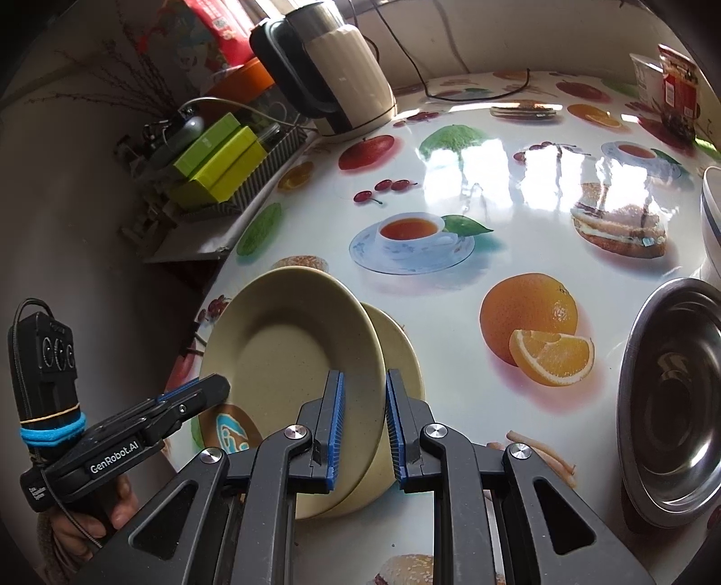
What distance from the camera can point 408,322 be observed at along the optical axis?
0.604 ft

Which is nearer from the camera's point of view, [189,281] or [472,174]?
[472,174]

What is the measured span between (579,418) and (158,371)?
1194mm

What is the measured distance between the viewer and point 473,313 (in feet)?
0.54

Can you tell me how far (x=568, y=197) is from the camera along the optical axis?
16.6 centimetres

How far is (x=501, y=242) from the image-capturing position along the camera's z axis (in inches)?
7.03

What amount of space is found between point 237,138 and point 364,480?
533 millimetres

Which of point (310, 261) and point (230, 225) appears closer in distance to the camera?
point (310, 261)

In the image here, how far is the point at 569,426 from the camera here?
0.11 m

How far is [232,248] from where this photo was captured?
1.333 feet

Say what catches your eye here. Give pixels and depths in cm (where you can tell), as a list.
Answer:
- kettle (338, 76): 28.5 cm
- steel bowl (671, 405)

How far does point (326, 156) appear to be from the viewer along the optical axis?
37.7cm

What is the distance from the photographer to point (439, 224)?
21.3cm

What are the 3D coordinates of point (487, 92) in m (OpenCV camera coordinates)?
(0.196, -0.329, 0.300)

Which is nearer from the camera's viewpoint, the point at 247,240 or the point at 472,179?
the point at 472,179

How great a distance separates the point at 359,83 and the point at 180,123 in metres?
0.34

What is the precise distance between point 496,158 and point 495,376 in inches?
8.30

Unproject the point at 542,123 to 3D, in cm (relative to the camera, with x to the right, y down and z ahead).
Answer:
(21.3, -21.3, 21.8)
